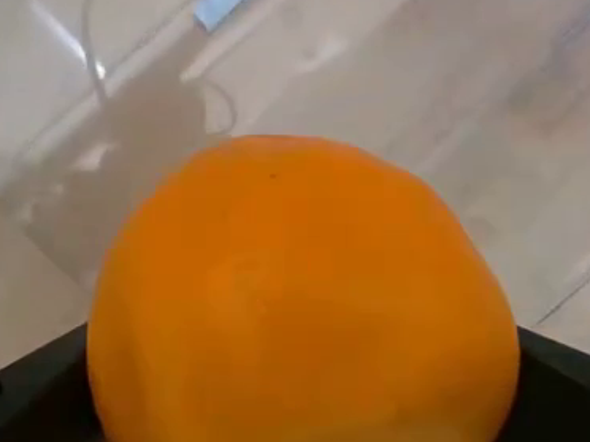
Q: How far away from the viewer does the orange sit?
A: roughly 6.7 cm
